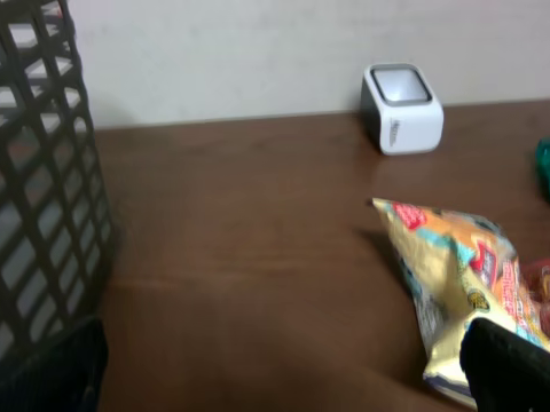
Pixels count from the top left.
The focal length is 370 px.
fingers closest to the grey basket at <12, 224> or the snack bag at <455, 251> ... the grey basket
